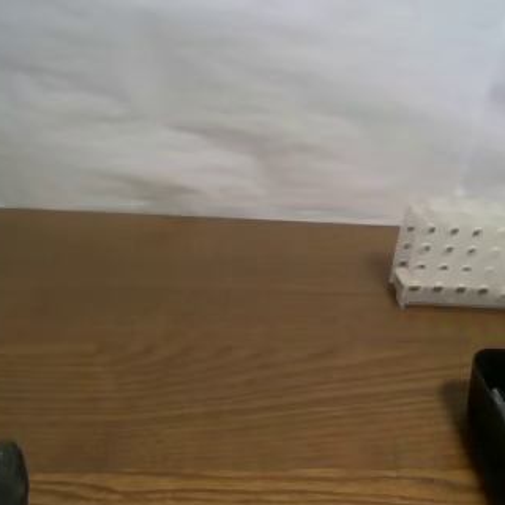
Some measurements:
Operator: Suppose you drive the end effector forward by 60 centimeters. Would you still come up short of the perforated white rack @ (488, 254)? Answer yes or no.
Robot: No
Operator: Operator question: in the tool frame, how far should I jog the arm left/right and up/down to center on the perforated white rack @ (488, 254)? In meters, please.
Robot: Move 0.175 meters right and 0.111 meters down.
